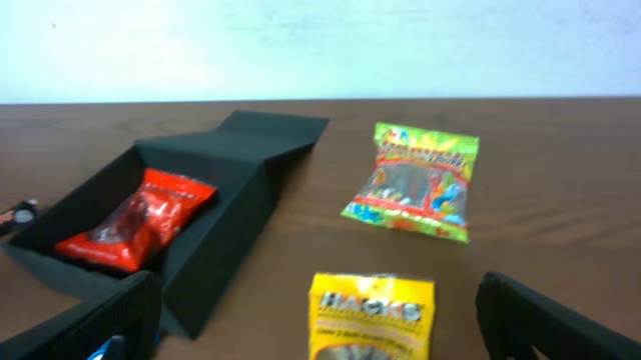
For the red snack packet at (141, 226) to get to the yellow sweet packet at (371, 310), it must be dragged across the image to the right.
The way the red snack packet at (141, 226) must go, vertically in the frame, to land at the yellow sweet packet at (371, 310) is down.
Which way the red snack packet at (141, 226) moves to reach the small sweet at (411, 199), left or right in the image: right.
Looking at the image, the yellow sweet packet at (371, 310) is positioned relative to the small sweet in this vertical direction: down.
